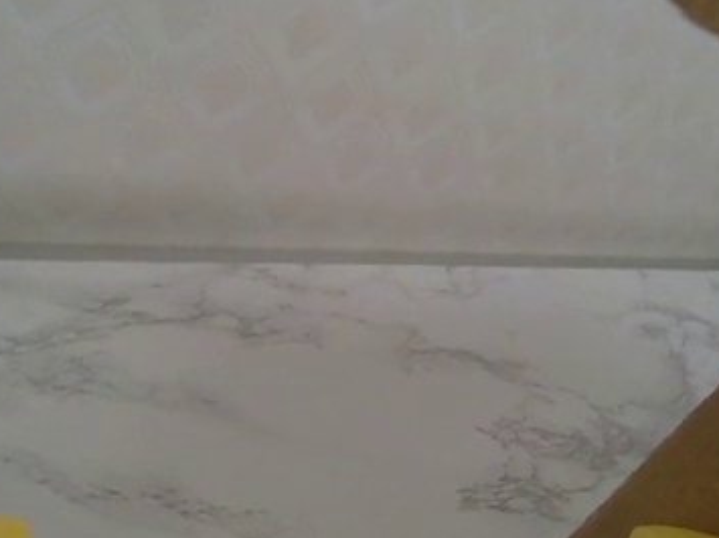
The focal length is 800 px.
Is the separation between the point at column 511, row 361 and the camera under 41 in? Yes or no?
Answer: yes
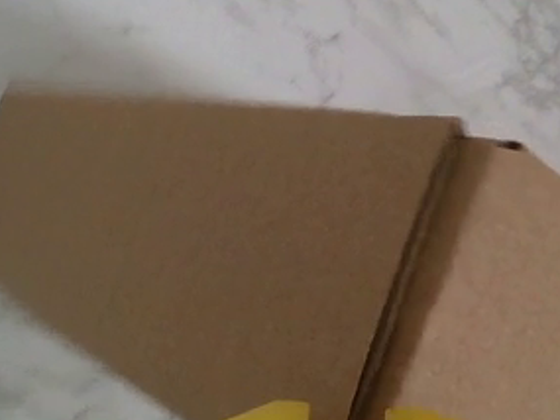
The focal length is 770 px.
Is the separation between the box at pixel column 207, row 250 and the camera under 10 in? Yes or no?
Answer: yes
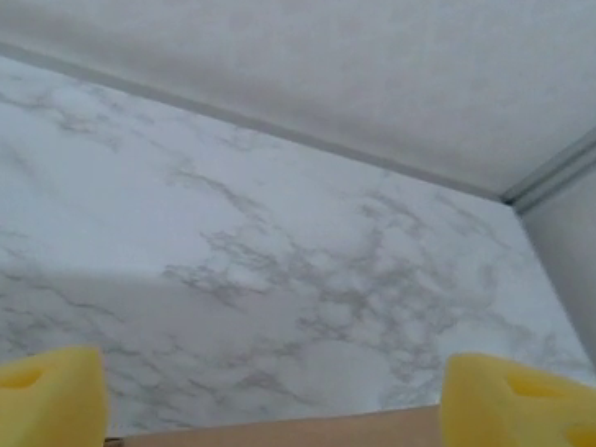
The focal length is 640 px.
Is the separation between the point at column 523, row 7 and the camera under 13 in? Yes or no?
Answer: no
